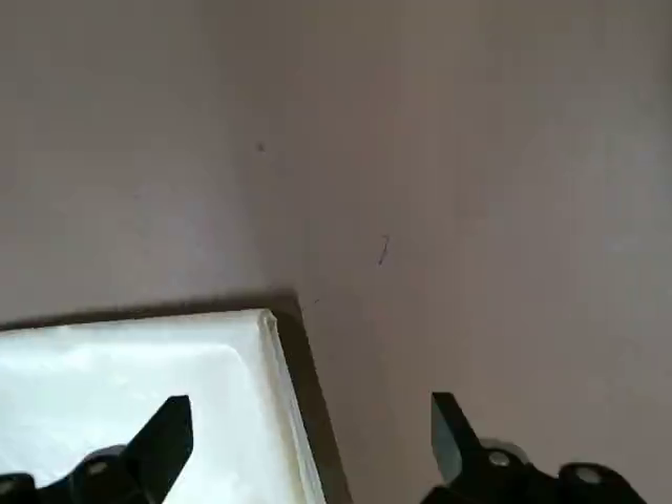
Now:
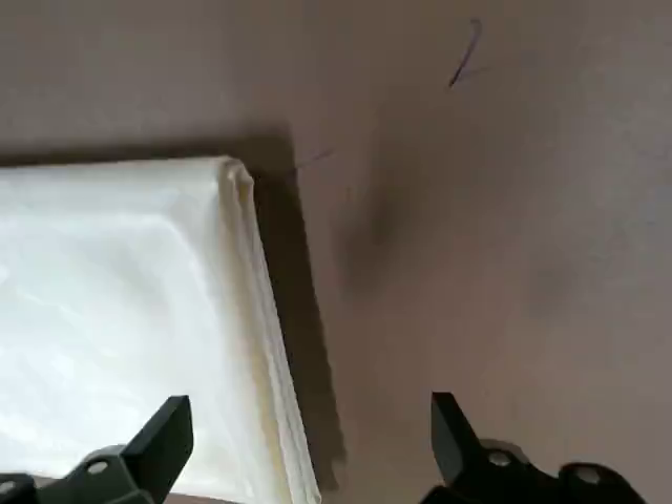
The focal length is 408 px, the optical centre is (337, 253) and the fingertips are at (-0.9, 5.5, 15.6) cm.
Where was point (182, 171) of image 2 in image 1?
[233, 317]
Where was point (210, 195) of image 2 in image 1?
[254, 330]
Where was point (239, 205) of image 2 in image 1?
[270, 333]
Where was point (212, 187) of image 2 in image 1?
[255, 325]
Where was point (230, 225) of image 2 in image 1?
[266, 346]
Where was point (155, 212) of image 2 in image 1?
[217, 341]
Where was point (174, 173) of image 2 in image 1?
[228, 319]
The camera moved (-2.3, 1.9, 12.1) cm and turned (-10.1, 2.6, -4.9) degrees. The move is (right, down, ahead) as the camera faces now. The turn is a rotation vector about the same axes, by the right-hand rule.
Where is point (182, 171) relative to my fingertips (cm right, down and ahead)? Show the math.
In image 1: (233, 317)
Lens distortion: small
With the camera's turn undone = (233, 317) rotated by (10.1, -2.6, 4.9) degrees = (212, 235)
Parallax in y = 235 - 171 = 64 px
Pixels from centre = 235 - 253 = -18 px
Depth = (focal length * move down - pixels from centre * move ahead) / parallax = (408 * 1.9 - (-18) * 12.1) / 64 = (775.2 - (-217.8)) / 64 = 993 / 64 = 15.5 cm
Right of the camera = (x - centre x) * depth / focal length = (182 - 337) * 15.5 / 408 = -5.9 cm
Down from the camera = (y - centre y) * depth / focal length = (171 - 253) * 15.5 / 408 = -3.1 cm
Offset = (right, down, depth) - fingertips = (-5.9, -3.1, 15.5) - (-0.9, 5.5, 15.6) = (-5.0, -8.6, -0.1) cm
Between the fingers? no
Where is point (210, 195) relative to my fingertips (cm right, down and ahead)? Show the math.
In image 1: (254, 330)
Lens distortion: small
With the camera's turn undone = (254, 330) rotated by (10.1, -2.6, 4.9) degrees = (233, 250)
Parallax in y = 250 - 195 = 55 px
Pixels from centre = 250 - 253 = -3 px
Depth = (focal length * move down - pixels from centre * move ahead) / parallax = (408 * 1.9 - (-3) * 12.1) / 55 = (775.2 - (-36.3)) / 55 = 811.5 / 55 = 14.8 cm
Right of the camera = (x - centre x) * depth / focal length = (210 - 337) * 14.8 / 408 = -4.6 cm
Down from the camera = (y - centre y) * depth / focal length = (195 - 253) * 14.8 / 408 = -2.1 cm
Offset = (right, down, depth) - fingertips = (-4.6, -2.1, 14.8) - (-0.9, 5.5, 15.6) = (-3.7, -7.6, -0.8) cm
Between the fingers? no
